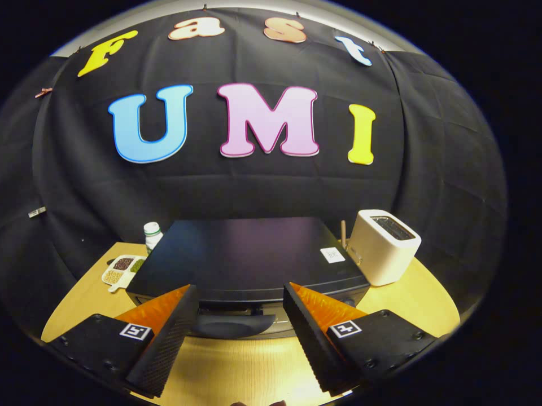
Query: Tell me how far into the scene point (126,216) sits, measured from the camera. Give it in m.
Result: 0.526
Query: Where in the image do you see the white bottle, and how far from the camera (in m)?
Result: (152,233), 0.321 m
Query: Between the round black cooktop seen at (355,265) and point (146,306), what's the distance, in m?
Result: No round black cooktop in view.
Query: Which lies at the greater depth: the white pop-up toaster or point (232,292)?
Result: white pop-up toaster
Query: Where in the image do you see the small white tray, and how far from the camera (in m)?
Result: (122,269), 0.344 m
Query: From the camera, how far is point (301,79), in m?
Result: 0.531
